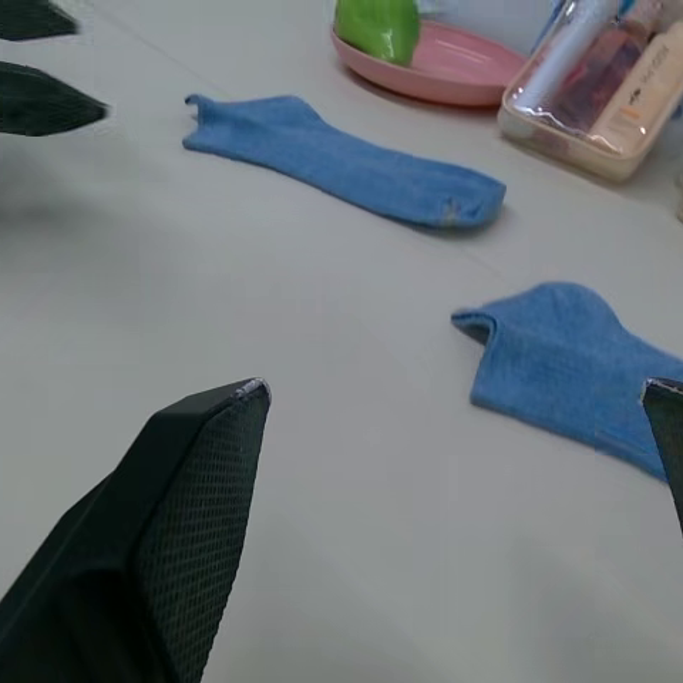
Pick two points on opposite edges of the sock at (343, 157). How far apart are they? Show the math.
True span ≈ 20.4 cm
Opposite edges: (198, 107), (499, 211)
Span in the image = √((499 - 198)² + (211 - 107)²) = 318 px
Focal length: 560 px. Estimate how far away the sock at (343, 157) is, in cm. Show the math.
Depth = focal length × true span / span in the image = 560 × 20.4 / 318 = 35.9 cm
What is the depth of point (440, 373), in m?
0.232
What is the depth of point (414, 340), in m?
0.244
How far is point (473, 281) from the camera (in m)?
0.288
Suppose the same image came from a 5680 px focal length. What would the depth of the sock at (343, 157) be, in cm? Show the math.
Depth = focal length × true span / span in the image = 5680 × 20.4 / 318 = 364.4 cm
